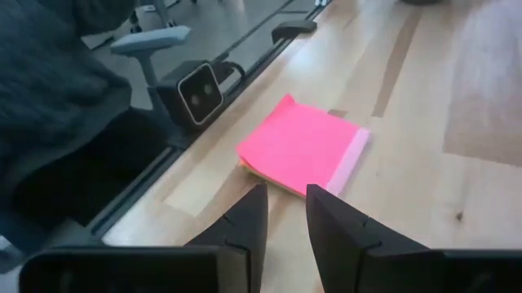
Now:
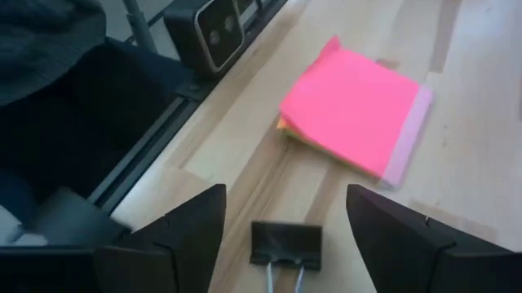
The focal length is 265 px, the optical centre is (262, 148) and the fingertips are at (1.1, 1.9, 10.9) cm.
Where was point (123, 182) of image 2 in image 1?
[115, 213]
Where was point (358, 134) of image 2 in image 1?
[301, 168]
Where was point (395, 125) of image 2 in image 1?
[335, 160]
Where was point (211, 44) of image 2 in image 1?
[193, 105]
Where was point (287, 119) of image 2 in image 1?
[243, 158]
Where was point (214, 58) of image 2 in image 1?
[194, 115]
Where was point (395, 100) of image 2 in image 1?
[336, 140]
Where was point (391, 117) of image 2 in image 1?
[331, 153]
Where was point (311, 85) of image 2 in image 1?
[266, 131]
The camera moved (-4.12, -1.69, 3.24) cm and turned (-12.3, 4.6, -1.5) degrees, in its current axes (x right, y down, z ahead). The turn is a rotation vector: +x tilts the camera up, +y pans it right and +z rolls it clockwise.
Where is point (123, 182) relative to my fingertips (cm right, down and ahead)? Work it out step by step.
Match in image 1: (115, 213)
Lens distortion: small
With the camera's turn undone = (115, 213) rotated by (12.3, -4.6, 1.5) degrees = (89, 152)
Parallax in x = 89 - 123 = -34 px
Pixels from centre = 89 - 262 = -173 px
Depth = (focal length * move right - pixels from centre * move ahead) / parallax = (265 * (-4.12) - (-173) * 3.24) / (-34) = (-1091.8 - (-560.52)) / (-34) = -531.28 / (-34) = 15.6 cm
Right of the camera = (x - centre x) * depth / focal length = (123 - 262) * 15.6 / 265 = -8.2 cm
Down from the camera = (y - centre y) * depth / focal length = (182 - 148) * 15.6 / 265 = 2.0 cm
From the fingertips = (right, down, depth) - fingertips = (-8.2, 2.0, 15.6) - (1.1, 1.9, 10.9) = (-9.3, 0.1, 4.7) cm
Would the fingertips close on that exact spot? no
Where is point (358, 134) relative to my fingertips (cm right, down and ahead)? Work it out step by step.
Match in image 1: (301, 168)
Lens distortion: small
With the camera's turn undone = (301, 168) rotated by (12.3, -4.6, 1.5) degrees = (280, 112)
Parallax in x = 280 - 358 = -78 px
Pixels from centre = 280 - 262 = 18 px
Depth = (focal length * move right - pixels from centre * move ahead) / parallax = (265 * (-4.12) - 18 * 3.24) / (-78) = (-1091.8 - 58.32) / (-78) = -1150.12 / (-78) = 14.7 cm
Right of the camera = (x - centre x) * depth / focal length = (358 - 262) * 14.7 / 265 = 5.3 cm
Down from the camera = (y - centre y) * depth / focal length = (134 - 148) * 14.7 / 265 = -0.8 cm
From the fingertips = (right, down, depth) - fingertips = (5.3, -0.8, 14.7) - (1.1, 1.9, 10.9) = (4.2, -2.7, 3.8) cm
Would the fingertips close on that exact spot? no
